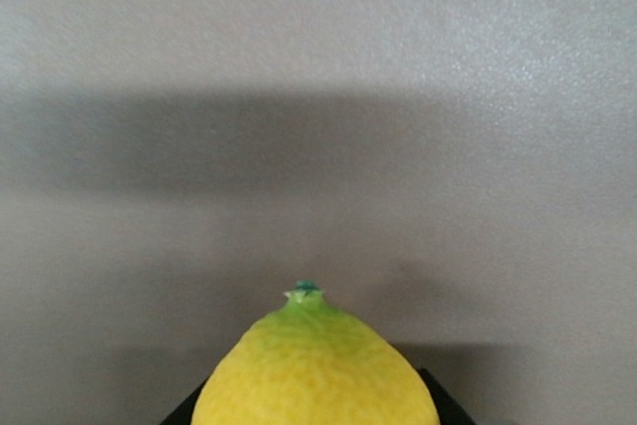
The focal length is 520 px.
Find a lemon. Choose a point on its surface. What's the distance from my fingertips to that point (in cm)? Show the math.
Where the fingertips would meet: at (323, 383), depth ~ 16.4 cm
Lemon: at (315, 419), depth ~ 10.6 cm
Ahead = object depth - fingertip depth = 10.6 - 16.4 = -5.8 cm
Right of the fingertips ~ 0.2 cm
Down from the fingertips ~ -1.4 cm
Total distance = sqrt(ahead**2 + right**2 + down**2) = sqrt((-5.8)**2 + 0.2**2 + (-1.4)**2) = 6.0 cm
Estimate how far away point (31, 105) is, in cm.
15.2
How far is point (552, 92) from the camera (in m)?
0.14
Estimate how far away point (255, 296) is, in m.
0.16
